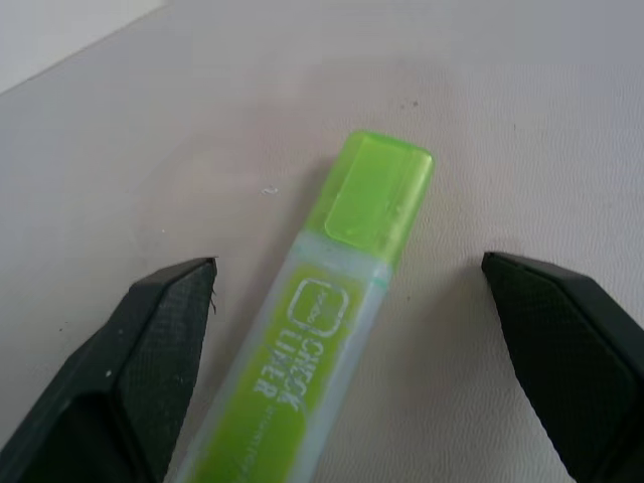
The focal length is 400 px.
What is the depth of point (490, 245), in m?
0.105
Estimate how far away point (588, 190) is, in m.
0.108
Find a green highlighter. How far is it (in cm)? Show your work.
Pixel: (332, 301)
Edge pixels: (266, 301), (363, 344)
Size in the image = √((363 - 266)² + (344 - 301)²) = 106 px
True size ≈ 2.3 cm
Depth = focal length · true size / size in the image = 400 · 2.3 / 106 = 8.7 cm
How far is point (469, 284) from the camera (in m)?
0.101
